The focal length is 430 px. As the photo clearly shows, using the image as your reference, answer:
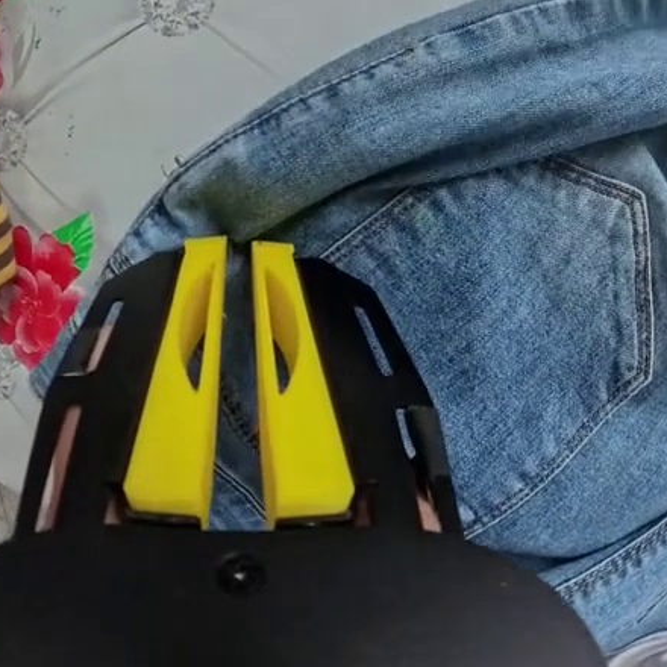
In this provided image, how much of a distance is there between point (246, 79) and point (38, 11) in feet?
0.447

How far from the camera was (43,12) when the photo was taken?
5.91 inches

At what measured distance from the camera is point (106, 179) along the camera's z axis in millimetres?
184

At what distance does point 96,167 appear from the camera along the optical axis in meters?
0.182

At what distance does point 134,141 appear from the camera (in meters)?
0.177

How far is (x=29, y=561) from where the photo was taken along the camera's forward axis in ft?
0.151

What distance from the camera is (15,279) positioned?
0.204 metres

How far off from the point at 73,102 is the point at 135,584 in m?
0.222

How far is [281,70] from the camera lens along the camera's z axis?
0.165 metres

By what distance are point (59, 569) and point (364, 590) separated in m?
0.041

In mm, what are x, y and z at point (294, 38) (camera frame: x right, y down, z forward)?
(-13, -130, 159)

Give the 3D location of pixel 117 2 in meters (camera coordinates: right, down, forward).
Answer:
(-0.104, -0.163, 0.151)

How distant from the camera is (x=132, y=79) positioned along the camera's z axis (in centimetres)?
16.6

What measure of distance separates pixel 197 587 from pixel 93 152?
0.208m

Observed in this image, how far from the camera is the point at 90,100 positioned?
17.0cm

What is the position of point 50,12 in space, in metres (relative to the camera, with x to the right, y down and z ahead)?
(-0.149, -0.169, 0.150)
